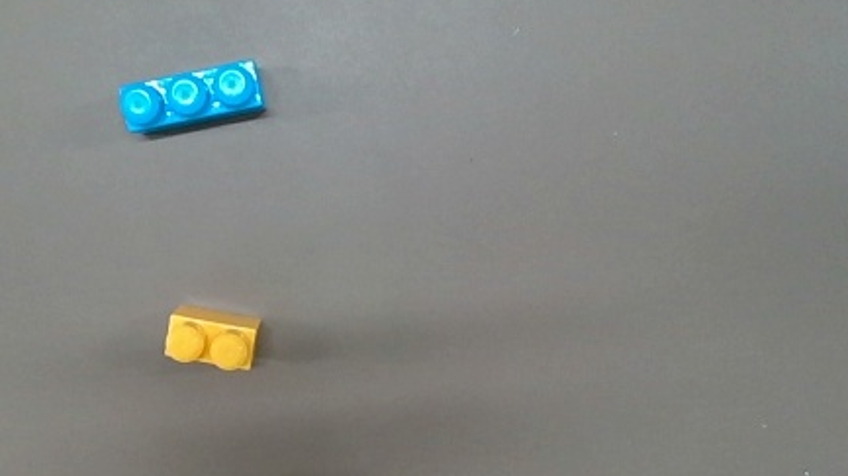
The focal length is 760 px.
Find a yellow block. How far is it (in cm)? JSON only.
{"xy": [202, 335], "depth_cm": 54.1}
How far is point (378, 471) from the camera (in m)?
0.605
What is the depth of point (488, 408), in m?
0.596
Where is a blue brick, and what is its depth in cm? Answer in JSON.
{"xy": [220, 93], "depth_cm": 50.7}
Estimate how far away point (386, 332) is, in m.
0.584
